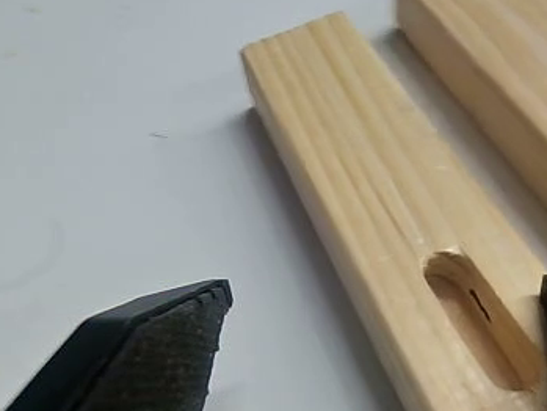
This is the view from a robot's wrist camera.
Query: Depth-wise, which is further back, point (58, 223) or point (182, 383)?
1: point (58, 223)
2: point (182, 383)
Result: 1
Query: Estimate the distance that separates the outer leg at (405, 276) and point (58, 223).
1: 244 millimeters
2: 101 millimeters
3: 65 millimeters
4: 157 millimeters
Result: 2
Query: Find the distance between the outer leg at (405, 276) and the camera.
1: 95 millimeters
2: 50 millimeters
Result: 1
